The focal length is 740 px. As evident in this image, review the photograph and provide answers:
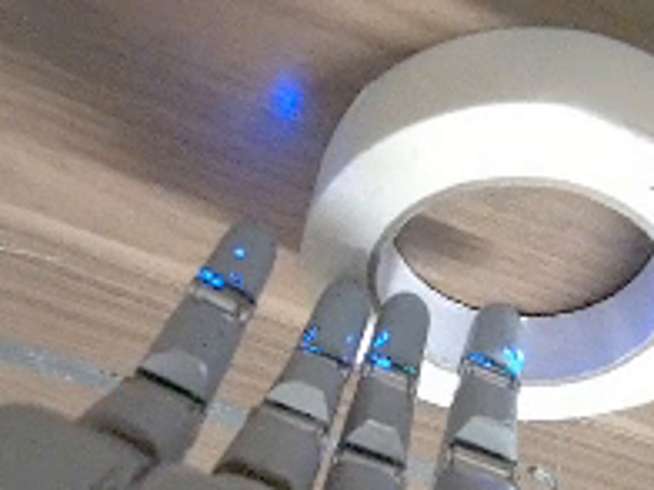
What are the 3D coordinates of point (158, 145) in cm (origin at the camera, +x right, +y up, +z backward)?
(-4.4, 2.4, -21.2)

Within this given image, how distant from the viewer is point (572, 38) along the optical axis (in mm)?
160

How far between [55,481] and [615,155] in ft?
0.398

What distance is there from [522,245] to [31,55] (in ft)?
0.446

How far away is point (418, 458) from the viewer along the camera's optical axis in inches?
12.41

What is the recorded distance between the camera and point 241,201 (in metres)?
0.222

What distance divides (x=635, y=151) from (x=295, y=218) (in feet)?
0.339

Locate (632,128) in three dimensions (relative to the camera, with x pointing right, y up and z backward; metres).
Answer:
(0.062, 0.021, -0.147)

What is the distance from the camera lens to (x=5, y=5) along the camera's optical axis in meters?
0.190

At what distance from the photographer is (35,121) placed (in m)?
0.216

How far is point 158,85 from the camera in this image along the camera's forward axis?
19.8cm

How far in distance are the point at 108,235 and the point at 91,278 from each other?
1.03 inches

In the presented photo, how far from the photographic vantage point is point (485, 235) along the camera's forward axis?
211mm

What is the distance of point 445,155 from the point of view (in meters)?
0.159

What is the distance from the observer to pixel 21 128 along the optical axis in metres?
0.219

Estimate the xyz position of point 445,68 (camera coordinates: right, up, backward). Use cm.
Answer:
(2.6, 3.4, -16.4)
